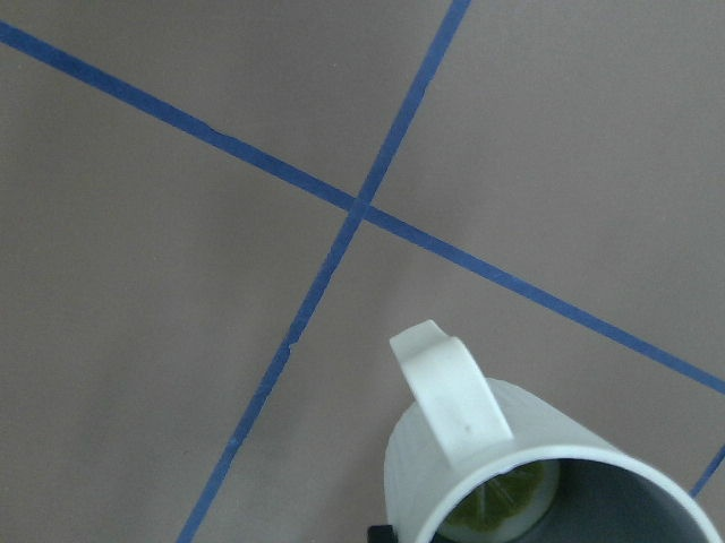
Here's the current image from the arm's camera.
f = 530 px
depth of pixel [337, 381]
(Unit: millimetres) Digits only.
364
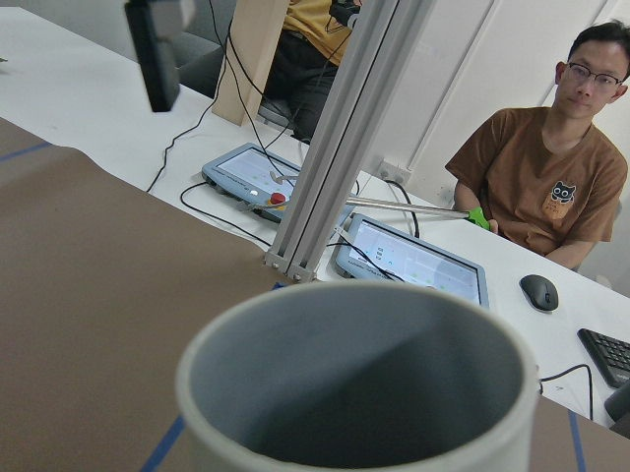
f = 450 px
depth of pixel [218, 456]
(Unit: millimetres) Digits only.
98
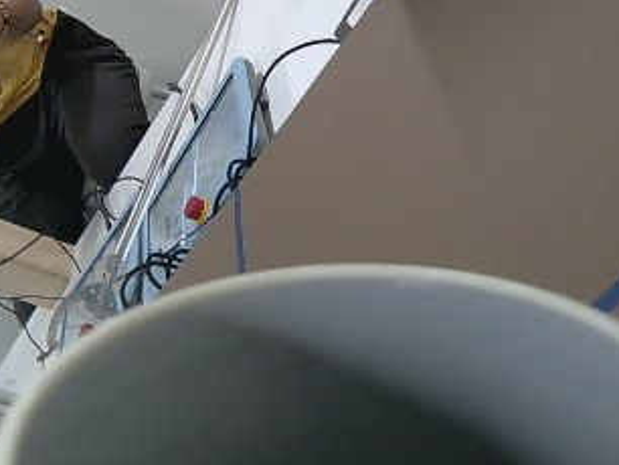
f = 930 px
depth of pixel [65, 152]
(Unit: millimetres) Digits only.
2003
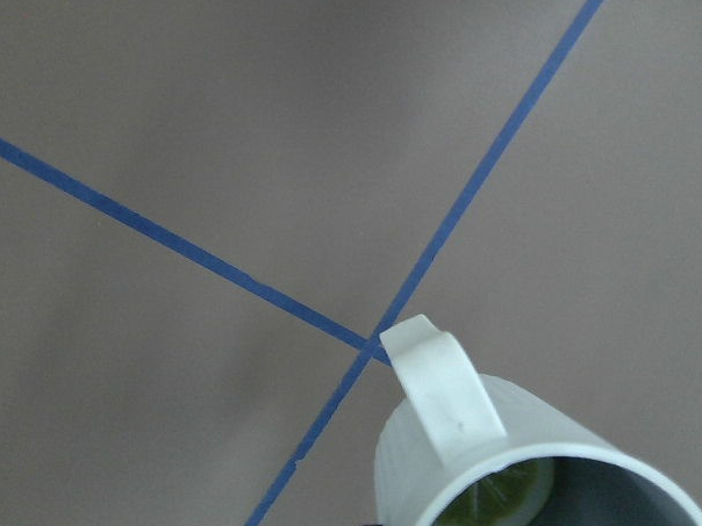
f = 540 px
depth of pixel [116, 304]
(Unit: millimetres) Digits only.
349
